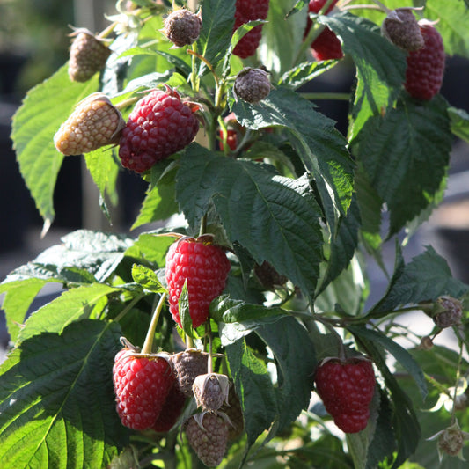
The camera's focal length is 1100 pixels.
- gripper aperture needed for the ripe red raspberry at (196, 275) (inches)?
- about 0.7 inches
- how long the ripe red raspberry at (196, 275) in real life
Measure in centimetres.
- about 2.7 centimetres
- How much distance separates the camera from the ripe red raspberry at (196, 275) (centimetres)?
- about 33.2 centimetres
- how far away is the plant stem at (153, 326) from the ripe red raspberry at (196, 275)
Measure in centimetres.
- about 3.3 centimetres
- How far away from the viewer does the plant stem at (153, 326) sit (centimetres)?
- about 35.6 centimetres
